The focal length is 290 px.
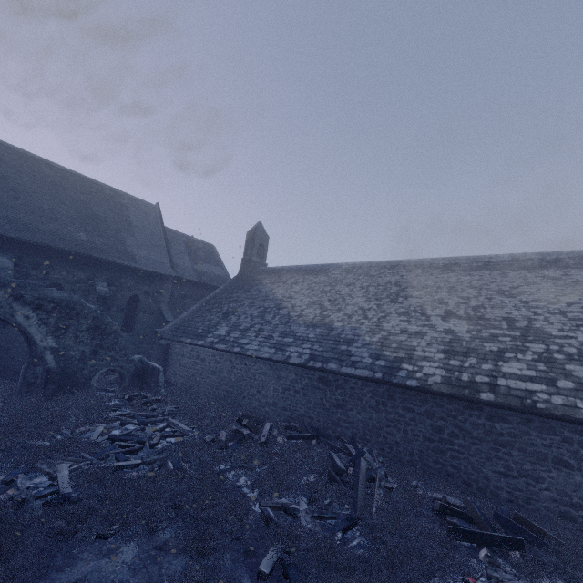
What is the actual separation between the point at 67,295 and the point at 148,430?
282 inches

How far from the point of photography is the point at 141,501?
595 centimetres

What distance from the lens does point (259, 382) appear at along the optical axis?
13617 mm

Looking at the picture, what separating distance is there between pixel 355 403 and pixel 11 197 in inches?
802

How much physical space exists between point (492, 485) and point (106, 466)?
10.1m

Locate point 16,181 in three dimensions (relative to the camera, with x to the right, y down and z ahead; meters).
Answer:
(-15.59, -6.23, 16.55)

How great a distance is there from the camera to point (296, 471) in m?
8.30

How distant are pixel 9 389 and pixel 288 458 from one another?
38.5 feet

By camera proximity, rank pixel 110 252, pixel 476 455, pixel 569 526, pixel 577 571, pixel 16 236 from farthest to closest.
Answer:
pixel 110 252
pixel 16 236
pixel 476 455
pixel 569 526
pixel 577 571

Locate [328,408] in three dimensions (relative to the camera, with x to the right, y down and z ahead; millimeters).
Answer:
(1428, 4530, 11281)

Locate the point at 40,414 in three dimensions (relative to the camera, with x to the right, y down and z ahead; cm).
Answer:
(-860, 420, 999)

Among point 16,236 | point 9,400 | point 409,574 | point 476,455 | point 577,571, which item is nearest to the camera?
point 409,574

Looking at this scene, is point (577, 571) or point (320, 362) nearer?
point (577, 571)

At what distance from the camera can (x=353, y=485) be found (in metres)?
7.69

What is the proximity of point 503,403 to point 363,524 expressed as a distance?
197 inches

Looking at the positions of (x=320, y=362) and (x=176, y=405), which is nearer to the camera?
(x=320, y=362)

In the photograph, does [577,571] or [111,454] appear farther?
[111,454]

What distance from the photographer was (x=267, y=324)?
15.9 metres

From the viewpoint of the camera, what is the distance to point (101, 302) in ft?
55.6

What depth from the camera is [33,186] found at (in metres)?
17.2

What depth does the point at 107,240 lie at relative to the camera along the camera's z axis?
18812mm

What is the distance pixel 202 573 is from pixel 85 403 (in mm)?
10092

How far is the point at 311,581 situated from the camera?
4.44 meters
